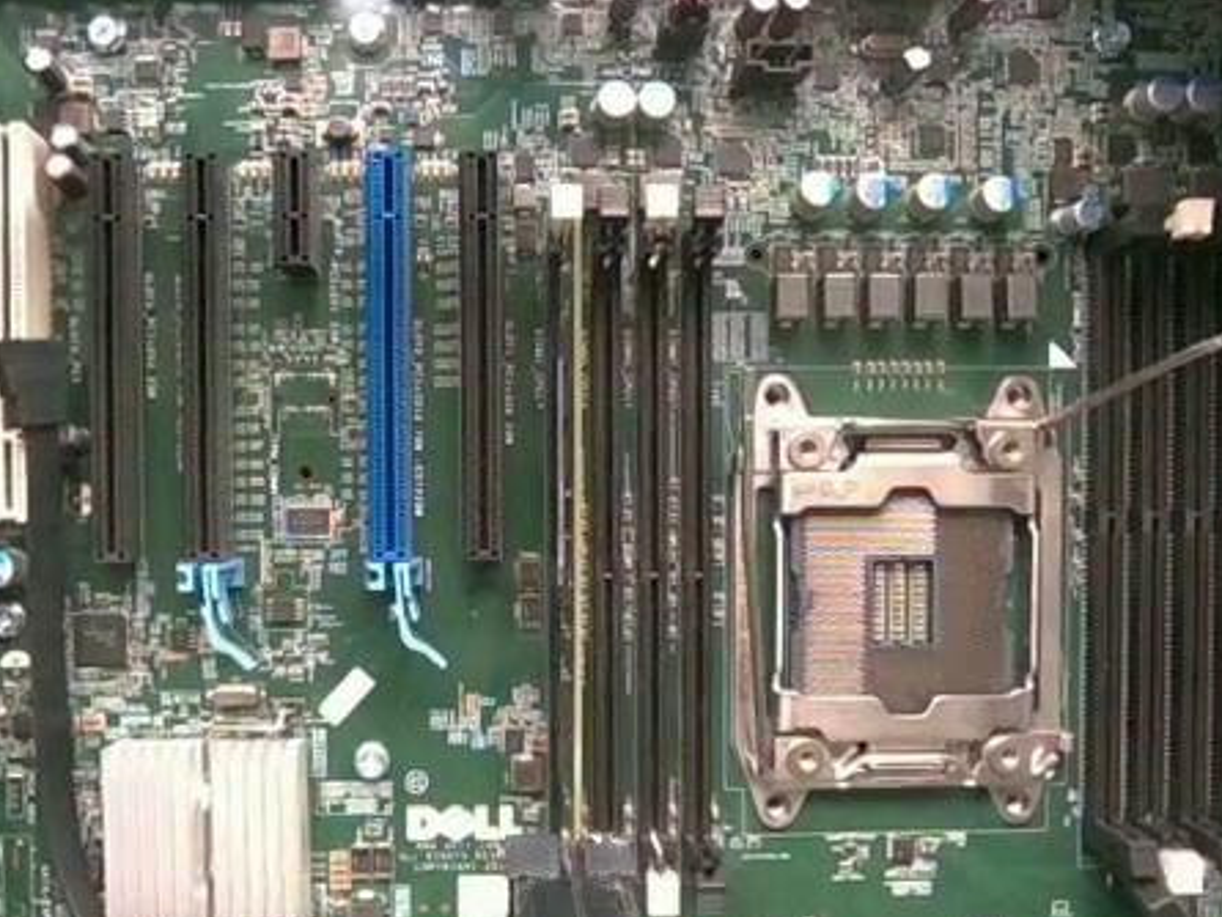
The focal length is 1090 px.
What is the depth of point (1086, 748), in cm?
25.5
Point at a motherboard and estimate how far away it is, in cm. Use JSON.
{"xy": [525, 534], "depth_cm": 25.1}
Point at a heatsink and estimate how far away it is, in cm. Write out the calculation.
Location: (204, 814)
Edges: (102, 838), (308, 833)
Apparent size = √((308 − 102)² + (838 − 833)²) = 206 px
Actual size ≈ 4.6 cm
Depth = focal length × actual size ÷ apparent size = 1090 × 4.6 ÷ 206 = 24.3 cm
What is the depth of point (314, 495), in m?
0.250
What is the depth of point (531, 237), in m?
0.249
